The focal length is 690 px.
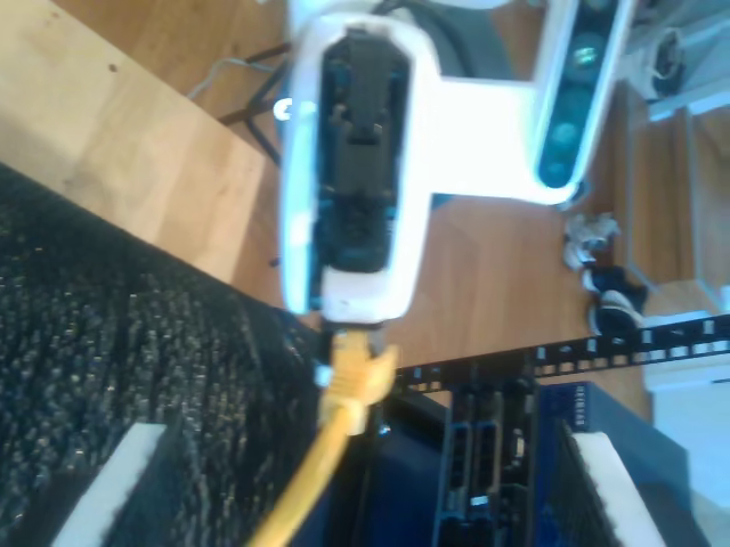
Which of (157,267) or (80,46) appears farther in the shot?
(80,46)

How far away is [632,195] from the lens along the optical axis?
317.4 centimetres

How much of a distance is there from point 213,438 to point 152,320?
101 mm

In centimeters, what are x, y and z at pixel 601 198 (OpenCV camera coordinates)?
(107.4, -34.1, 328.7)

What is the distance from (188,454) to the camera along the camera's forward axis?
0.509 metres

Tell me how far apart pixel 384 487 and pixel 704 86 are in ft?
10.282

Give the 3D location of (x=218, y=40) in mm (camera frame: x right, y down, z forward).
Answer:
(-411, -613, 1856)

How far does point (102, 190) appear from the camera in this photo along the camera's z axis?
2.060ft

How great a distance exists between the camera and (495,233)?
268.7 cm

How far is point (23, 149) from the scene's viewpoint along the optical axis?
579 millimetres

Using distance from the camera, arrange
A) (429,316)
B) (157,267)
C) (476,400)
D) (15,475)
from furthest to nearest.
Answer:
(429,316) > (476,400) > (157,267) > (15,475)

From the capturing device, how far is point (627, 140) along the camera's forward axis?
10.780 ft

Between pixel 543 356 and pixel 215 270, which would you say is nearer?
pixel 543 356

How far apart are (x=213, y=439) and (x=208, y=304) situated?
103 mm

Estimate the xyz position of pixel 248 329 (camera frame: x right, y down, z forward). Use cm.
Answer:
(-10.3, 4.8, 57.1)

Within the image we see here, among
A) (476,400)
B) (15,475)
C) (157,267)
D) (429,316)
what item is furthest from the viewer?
(429,316)

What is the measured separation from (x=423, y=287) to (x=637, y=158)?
1.551 meters

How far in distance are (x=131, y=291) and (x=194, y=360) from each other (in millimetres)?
70

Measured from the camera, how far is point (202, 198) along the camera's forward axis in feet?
2.332

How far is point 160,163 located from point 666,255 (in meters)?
2.691

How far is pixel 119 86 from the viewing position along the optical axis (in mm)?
665

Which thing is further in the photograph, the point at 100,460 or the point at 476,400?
the point at 476,400

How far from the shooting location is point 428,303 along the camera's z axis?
2279 mm
